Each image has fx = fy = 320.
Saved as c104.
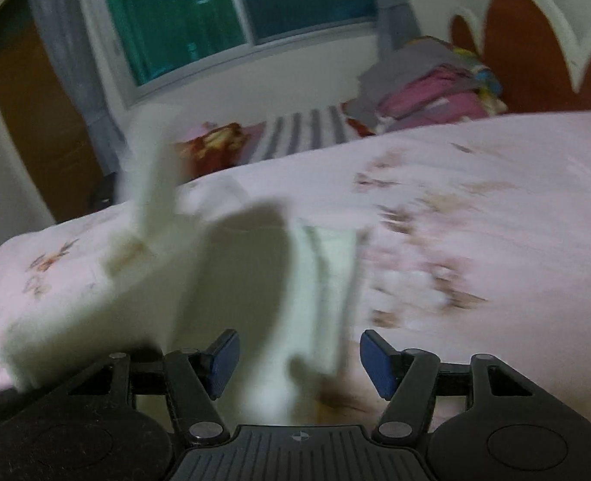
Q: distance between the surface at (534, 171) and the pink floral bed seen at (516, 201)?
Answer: About 0.08 m.
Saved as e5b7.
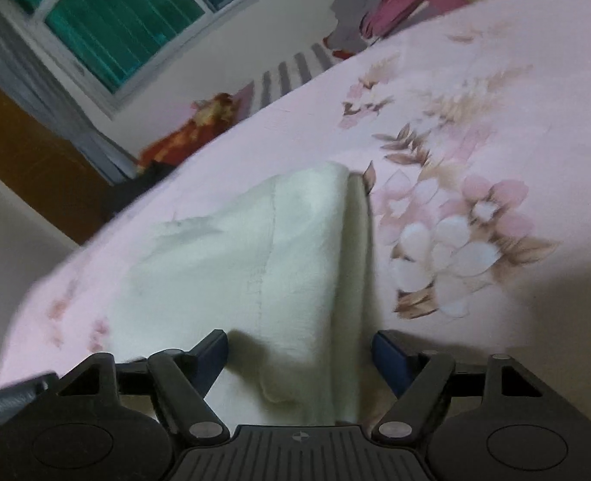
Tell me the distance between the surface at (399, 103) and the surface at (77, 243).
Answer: About 2.88 m.
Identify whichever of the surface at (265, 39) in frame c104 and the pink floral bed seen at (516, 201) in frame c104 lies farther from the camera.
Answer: The surface at (265, 39) in frame c104.
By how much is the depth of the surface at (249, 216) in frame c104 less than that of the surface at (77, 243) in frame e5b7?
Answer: 1.95 m.
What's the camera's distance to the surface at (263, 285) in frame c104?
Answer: About 0.27 m.
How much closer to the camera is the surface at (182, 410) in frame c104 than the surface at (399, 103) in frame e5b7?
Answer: 0.19 m.
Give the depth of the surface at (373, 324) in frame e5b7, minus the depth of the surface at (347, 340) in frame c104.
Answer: -0.06 m.
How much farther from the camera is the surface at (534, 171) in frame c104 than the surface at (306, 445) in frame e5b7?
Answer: 0.25 m.
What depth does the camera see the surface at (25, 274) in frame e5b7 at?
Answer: About 1.88 m.
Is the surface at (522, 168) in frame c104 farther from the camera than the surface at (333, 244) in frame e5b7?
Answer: Yes.
